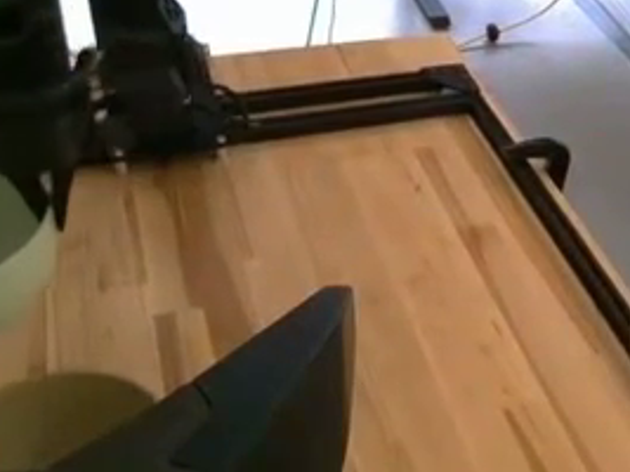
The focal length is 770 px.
Please estimate how far the spot at pixel (90, 277) lies from the spot at pixel (182, 102).
A. 4 in
B. 37 in
C. 8 in
D. 18 in
C
The spot at pixel (182, 102) is how far from the camera?
A. 65 in
B. 9 in
C. 17 in
D. 33 in
D
I want the depth gap: how far behind the spot at pixel (230, 402) is the spot at pixel (90, 277)?
A. 47 in
B. 27 in
B
checking depth order, the spot at pixel (256, 105) or the spot at pixel (215, 336) nearer the camera?
A. the spot at pixel (256, 105)
B. the spot at pixel (215, 336)
B
What distance separates the spot at pixel (416, 232) from the camera?
A. 32 in
B. 45 in
A
Distance of the spot at pixel (60, 149) from the lens?
A. 12 in
B. 19 in
C. 30 in
D. 48 in
B
For the log: distance between the spot at pixel (416, 232) and the spot at pixel (215, 336)?
A. 6 in
B. 13 in
C. 9 in
C
